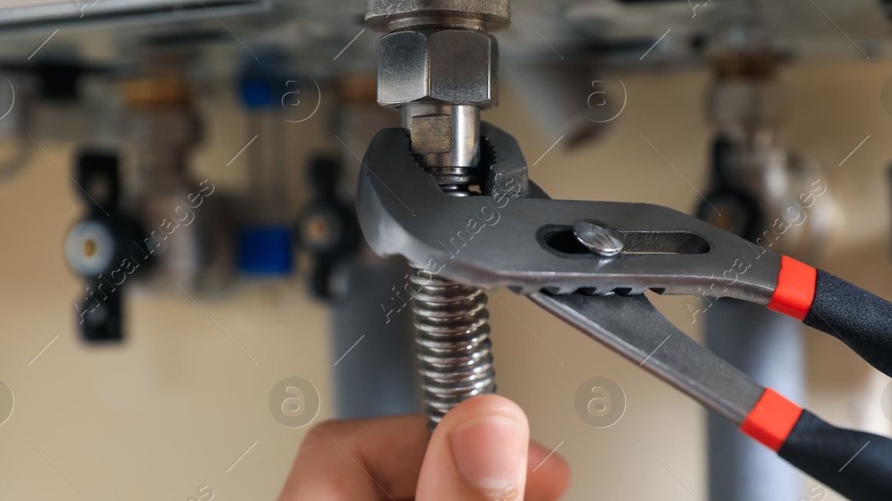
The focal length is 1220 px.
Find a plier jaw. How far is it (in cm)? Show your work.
Location: (545, 233)
Endpoints: (359, 193), (777, 281)
Apparent size = sqrt((777 - 359)**2 + (281 - 193)**2) = 427 px
Real size ~ 8.7 cm
Depth = focal length * real size / apparent size = 1220 * 8.7 / 427 = 24.9 cm
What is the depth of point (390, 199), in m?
0.241
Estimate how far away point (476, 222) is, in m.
0.242
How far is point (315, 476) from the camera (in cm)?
32.3
